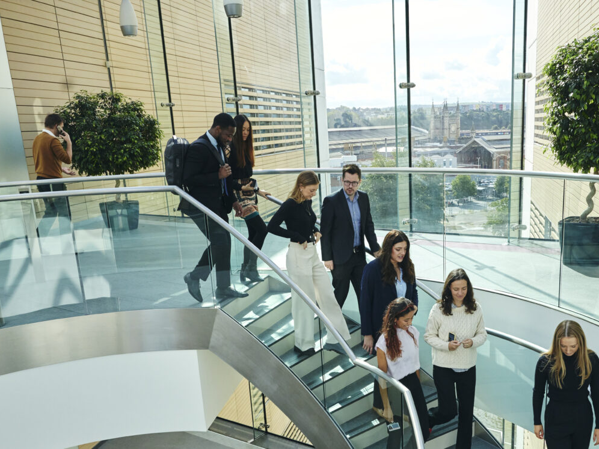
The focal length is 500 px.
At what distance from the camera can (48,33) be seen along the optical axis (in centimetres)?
891

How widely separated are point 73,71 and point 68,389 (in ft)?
20.3

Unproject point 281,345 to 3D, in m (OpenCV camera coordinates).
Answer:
(-0.16, 1.14, 4.78)

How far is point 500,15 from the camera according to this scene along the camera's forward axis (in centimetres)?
678

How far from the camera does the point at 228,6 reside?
614 centimetres

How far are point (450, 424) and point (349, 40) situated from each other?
609cm

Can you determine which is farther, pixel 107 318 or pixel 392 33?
pixel 392 33

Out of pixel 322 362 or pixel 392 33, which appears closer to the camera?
pixel 322 362

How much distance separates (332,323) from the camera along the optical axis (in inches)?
183

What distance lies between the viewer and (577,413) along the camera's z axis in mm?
3234

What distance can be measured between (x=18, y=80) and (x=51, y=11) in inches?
53.8

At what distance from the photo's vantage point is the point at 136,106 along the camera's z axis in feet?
26.7

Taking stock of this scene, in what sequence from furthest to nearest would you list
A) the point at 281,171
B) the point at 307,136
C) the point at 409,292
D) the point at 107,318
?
the point at 307,136, the point at 281,171, the point at 107,318, the point at 409,292

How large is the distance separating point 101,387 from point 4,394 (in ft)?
2.62

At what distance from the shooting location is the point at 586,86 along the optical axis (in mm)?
4683

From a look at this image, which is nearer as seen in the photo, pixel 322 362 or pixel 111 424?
pixel 322 362

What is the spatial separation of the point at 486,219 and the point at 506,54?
10.4 ft

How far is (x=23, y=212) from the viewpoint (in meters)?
4.49

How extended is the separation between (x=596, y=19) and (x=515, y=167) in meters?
3.30

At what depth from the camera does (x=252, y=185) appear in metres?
4.97

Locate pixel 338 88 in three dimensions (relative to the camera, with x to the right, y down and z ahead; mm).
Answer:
(675, -2270, 8356)

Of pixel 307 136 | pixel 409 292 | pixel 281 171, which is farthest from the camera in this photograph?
pixel 307 136

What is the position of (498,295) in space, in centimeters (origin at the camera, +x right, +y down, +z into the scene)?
(211, 75, 508)
